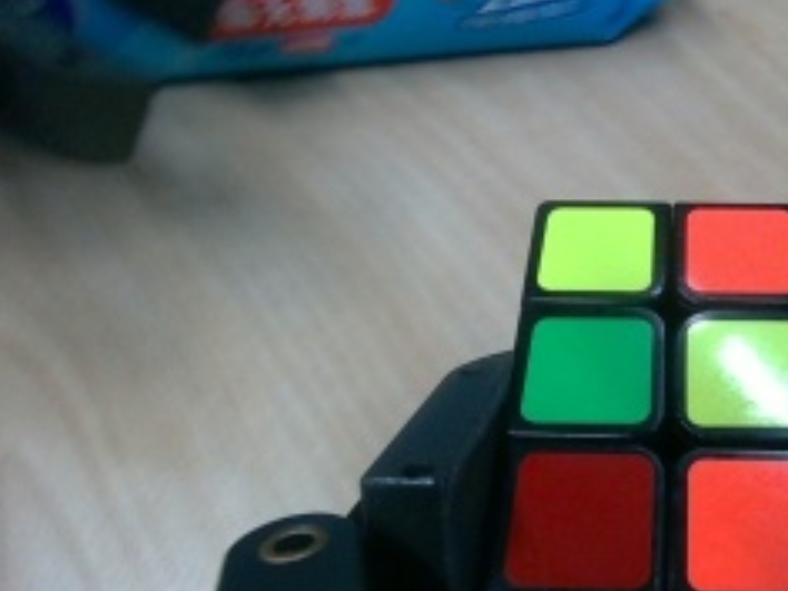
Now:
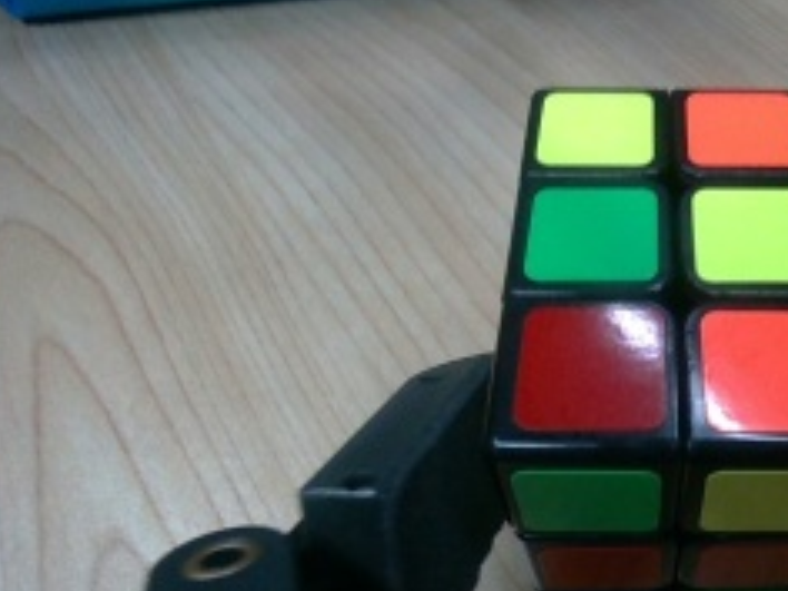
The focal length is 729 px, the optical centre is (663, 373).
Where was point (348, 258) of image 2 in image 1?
[311, 371]
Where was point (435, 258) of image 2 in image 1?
[396, 372]
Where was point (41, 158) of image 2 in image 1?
[2, 254]
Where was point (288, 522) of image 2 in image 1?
out of view
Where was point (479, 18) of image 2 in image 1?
[444, 103]
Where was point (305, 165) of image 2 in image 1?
[269, 266]
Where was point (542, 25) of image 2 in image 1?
[506, 112]
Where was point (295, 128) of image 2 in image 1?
[259, 224]
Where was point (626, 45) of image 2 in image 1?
[588, 136]
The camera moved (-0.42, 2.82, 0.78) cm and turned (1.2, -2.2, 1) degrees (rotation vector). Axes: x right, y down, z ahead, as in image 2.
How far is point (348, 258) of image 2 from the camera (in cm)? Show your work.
In image 1: (311, 371)
Lens distortion: small
With the camera's turn undone = (311, 371) rotated by (-1.2, 2.2, -1) degrees = (345, 392)
Parallax in y = 392 - 258 = 134 px
Pixels from centre = 392 - 373 = 19 px
Depth = (focal length × move down - pixels from centre × move ahead) / parallax = (729 × 2.82 - 19 × 0.78) / 134 = (2055.78 - 14.82) / 134 = 2040.96 / 134 = 15.2 cm
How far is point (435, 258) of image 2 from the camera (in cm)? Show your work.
In image 1: (396, 372)
Lens distortion: small
With the camera's turn undone = (396, 372) rotated by (-1.2, 2.2, -1) degrees = (427, 392)
Parallax in y = 392 - 258 = 134 px
Pixels from centre = 392 - 373 = 19 px
Depth = (focal length × move down - pixels from centre × move ahead) / parallax = (729 × 2.82 - 19 × 0.78) / 134 = (2055.78 - 14.82) / 134 = 2040.96 / 134 = 15.2 cm
